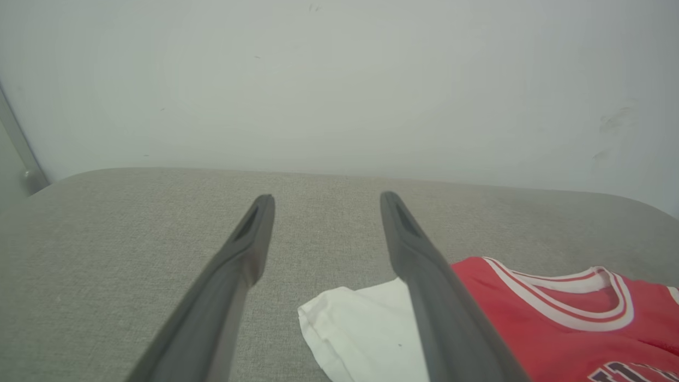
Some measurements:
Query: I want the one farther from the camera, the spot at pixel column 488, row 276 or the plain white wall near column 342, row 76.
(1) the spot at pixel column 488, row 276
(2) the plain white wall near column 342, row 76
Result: 2
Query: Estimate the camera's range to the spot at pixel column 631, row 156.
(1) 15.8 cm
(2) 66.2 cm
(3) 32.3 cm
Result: 2
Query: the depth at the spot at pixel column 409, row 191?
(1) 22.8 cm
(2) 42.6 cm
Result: 2
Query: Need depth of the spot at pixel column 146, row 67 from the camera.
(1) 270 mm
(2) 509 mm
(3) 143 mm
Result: 2
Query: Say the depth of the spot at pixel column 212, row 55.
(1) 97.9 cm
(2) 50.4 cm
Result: 2
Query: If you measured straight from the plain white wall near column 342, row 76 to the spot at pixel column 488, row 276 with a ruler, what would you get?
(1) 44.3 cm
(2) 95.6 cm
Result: 1
